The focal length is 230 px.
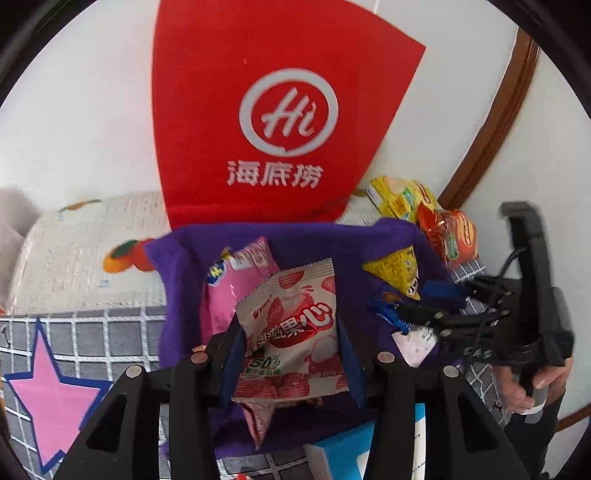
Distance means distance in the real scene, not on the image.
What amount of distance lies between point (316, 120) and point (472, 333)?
0.209 metres

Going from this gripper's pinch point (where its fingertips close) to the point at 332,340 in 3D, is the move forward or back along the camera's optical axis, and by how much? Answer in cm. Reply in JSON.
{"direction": "back", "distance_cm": 3.0}

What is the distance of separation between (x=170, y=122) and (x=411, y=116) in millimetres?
395

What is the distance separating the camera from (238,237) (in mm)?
228

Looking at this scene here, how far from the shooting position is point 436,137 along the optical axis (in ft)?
1.222

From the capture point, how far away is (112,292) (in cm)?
18.2

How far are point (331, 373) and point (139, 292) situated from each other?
19.9 cm

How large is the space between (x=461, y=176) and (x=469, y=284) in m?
0.494

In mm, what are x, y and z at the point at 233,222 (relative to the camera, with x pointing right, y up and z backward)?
(-64, 38, -244)

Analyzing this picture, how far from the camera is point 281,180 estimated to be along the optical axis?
22.1cm

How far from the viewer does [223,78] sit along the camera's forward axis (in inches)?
4.73

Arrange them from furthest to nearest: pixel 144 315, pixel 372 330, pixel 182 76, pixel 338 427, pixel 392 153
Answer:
pixel 392 153 → pixel 372 330 → pixel 144 315 → pixel 338 427 → pixel 182 76

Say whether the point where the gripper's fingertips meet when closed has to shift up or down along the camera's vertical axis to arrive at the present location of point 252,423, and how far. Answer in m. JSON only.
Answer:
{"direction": "down", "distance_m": 0.071}

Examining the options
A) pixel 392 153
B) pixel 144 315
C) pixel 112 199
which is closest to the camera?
pixel 144 315

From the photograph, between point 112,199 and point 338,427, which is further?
point 112,199

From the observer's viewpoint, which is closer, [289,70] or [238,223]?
[289,70]

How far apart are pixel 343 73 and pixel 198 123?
12.3cm

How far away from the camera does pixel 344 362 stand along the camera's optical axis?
0.091 m

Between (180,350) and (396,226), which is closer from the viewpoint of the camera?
(180,350)

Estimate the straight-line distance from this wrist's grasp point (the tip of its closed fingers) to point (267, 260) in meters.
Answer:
0.071

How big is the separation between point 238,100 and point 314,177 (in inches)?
4.47

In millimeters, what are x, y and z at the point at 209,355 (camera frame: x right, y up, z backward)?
(-31, -37, -75)

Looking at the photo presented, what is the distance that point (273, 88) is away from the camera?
0.449 feet

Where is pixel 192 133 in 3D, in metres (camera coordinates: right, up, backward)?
(-0.080, 0.100, -0.151)

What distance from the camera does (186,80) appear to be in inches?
4.39

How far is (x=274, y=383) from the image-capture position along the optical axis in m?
0.098

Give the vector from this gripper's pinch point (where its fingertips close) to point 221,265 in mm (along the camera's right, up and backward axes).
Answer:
(-50, 28, -28)
